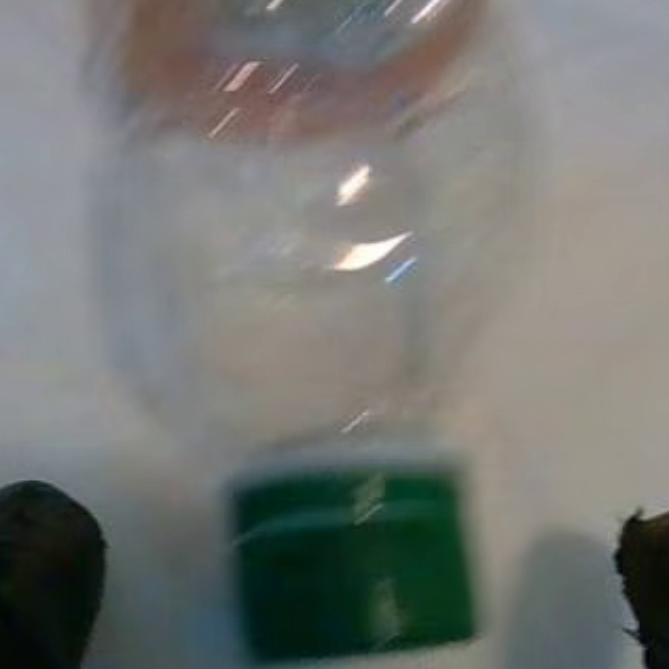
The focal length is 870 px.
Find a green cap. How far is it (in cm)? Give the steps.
Location: (350, 557)
Endpoints: (238, 571), (464, 551)
Apparent size = sqrt((464 - 238)^2 + (571 - 551)^2) = 227 px
True size: about 2.8 cm
Depth = focal length * true size / apparent size = 870 * 2.8 / 227 = 10.7 cm
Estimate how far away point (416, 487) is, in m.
0.106
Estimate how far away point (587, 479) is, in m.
0.134
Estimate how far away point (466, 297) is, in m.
0.140
